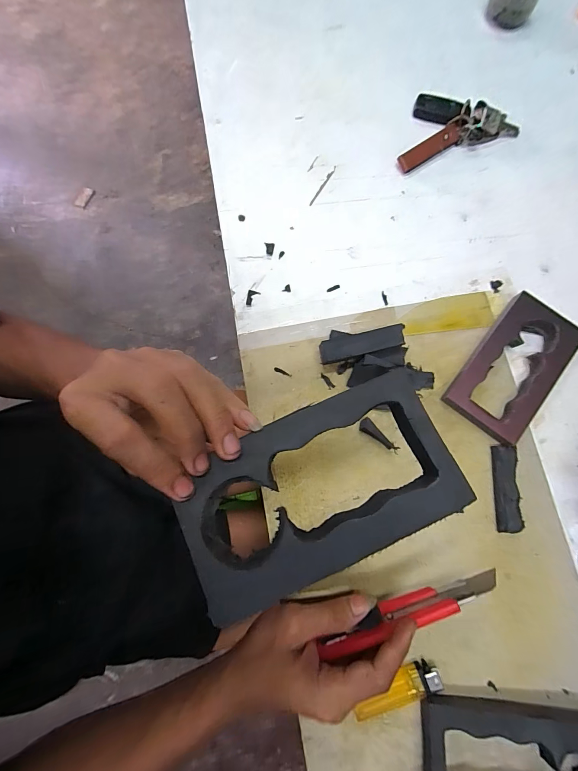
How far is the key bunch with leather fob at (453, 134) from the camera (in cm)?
40.3
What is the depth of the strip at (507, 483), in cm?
32.4
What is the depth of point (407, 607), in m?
0.261
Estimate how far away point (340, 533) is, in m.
0.165
